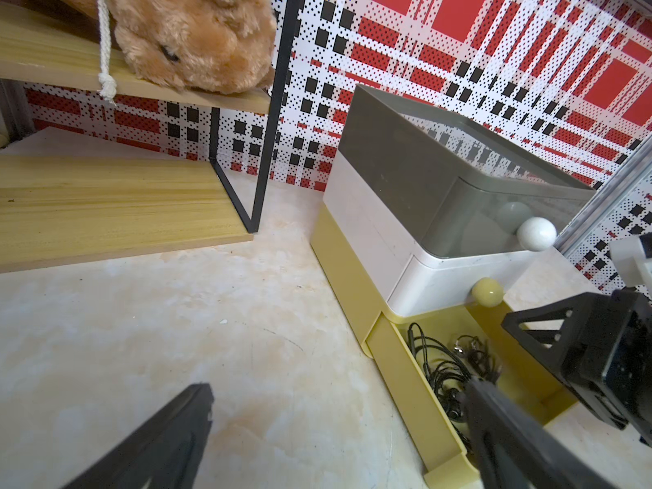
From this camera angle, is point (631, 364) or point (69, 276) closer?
point (631, 364)

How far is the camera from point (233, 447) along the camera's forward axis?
218 millimetres

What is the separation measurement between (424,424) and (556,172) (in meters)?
0.29

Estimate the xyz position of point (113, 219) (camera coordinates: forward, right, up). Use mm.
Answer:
(336, -251, 28)

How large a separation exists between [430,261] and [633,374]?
0.14 meters

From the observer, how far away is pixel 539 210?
0.23 metres

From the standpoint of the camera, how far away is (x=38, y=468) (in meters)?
0.18

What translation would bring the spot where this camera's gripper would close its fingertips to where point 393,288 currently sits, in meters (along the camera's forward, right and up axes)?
(0.163, 0.061, 0.010)

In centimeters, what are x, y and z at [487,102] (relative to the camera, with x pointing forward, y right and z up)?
(52.8, 32.0, 26.4)

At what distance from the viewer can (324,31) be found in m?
0.44

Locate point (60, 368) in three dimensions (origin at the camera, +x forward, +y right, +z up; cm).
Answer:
(22.6, -20.8, -9.1)

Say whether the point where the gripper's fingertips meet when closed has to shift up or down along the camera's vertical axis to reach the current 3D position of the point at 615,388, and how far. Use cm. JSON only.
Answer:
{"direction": "down", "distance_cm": 3.6}

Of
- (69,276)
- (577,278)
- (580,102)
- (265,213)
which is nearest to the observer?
(69,276)

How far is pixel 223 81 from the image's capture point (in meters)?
0.23

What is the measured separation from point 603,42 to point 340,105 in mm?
490

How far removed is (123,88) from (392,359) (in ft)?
1.05

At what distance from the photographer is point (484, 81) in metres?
0.50

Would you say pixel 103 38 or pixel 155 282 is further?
pixel 155 282

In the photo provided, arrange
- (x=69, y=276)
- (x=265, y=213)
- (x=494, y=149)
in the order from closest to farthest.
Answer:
(x=69, y=276)
(x=494, y=149)
(x=265, y=213)

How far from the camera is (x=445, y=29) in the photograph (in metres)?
0.45

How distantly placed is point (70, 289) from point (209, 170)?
26.0cm

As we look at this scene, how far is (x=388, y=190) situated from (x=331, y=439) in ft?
0.70

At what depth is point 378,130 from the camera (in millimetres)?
268

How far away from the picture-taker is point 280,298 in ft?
1.10

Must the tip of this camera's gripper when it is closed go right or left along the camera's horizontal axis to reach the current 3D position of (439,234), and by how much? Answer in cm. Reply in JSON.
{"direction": "right", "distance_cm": 8.5}

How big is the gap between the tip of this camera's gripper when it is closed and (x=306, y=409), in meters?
0.18

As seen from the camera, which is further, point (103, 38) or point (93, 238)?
point (93, 238)
